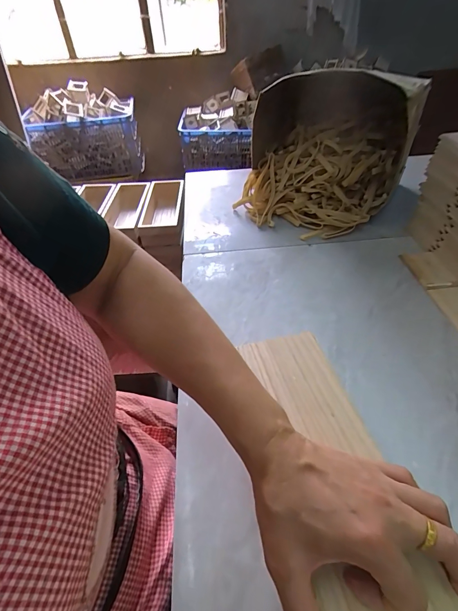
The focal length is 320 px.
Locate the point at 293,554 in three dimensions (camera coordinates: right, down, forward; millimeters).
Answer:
(40, 156, 201)

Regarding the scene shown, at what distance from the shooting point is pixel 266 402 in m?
0.253

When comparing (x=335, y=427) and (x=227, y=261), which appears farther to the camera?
(x=227, y=261)

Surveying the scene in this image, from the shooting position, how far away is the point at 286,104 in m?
0.684

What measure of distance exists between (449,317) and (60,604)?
546mm

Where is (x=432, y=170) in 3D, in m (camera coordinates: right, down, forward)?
(0.363, -0.241, 0.571)

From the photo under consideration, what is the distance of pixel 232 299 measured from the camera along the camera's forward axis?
1.738 feet

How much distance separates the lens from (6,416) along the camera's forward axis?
0.143 m

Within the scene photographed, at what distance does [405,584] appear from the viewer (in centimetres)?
18.7

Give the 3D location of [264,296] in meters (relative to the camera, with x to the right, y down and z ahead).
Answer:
(0.060, -0.015, 0.534)

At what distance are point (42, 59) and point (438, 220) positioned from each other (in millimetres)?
2371

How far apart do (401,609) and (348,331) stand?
31.8 centimetres

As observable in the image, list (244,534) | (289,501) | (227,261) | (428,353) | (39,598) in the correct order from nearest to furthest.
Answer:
(39,598) → (289,501) → (244,534) → (428,353) → (227,261)

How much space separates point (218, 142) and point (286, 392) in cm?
186.5

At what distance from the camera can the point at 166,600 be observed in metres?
0.277

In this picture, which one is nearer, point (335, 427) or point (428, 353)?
point (335, 427)

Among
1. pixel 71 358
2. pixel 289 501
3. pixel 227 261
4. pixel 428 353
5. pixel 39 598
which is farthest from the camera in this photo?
pixel 227 261

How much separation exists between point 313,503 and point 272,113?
29.15 inches

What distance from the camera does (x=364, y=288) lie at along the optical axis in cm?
52.7

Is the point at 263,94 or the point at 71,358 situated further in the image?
the point at 263,94

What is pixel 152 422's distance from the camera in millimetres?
444

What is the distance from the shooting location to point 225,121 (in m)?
1.824

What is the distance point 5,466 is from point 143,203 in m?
1.056
